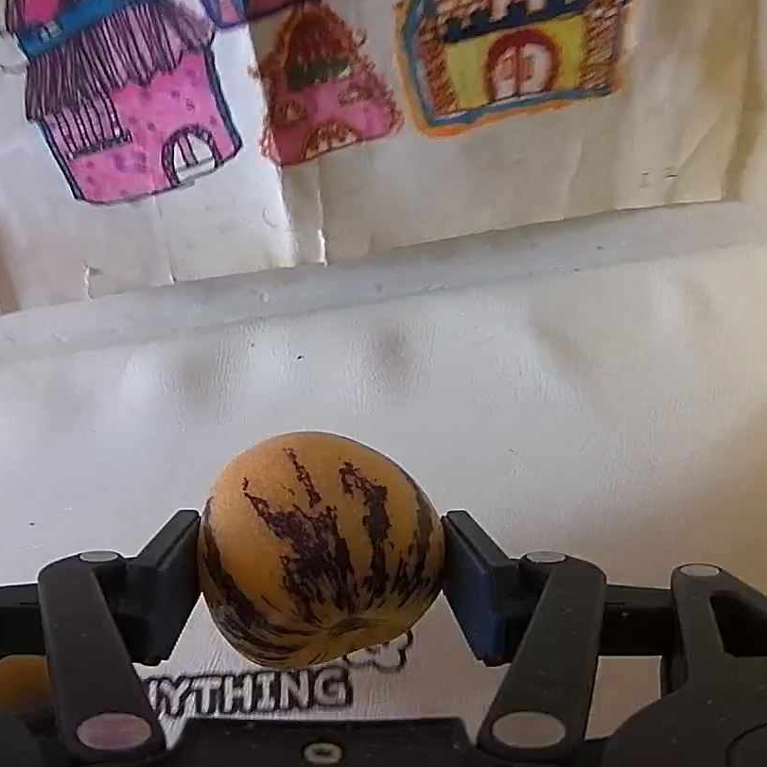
How far back from the lens is the yellow fruit at 322,549?
Approximately 11.7 cm.
Would you say the yellow fruit at 322,549 is wider than 2 cm? Answer yes or no.
Yes.
